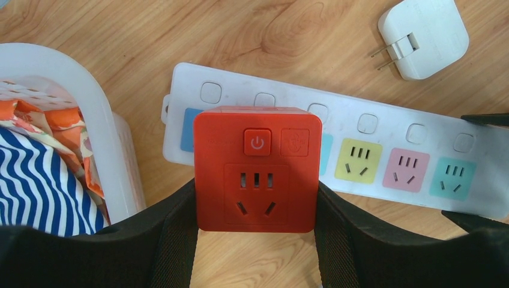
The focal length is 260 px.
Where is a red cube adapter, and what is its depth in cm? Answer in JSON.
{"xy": [259, 142], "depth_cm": 11.6}
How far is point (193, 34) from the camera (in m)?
0.217
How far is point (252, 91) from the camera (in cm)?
19.7
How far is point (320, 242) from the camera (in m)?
0.113
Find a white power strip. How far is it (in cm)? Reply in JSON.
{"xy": [405, 155], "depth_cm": 21.1}
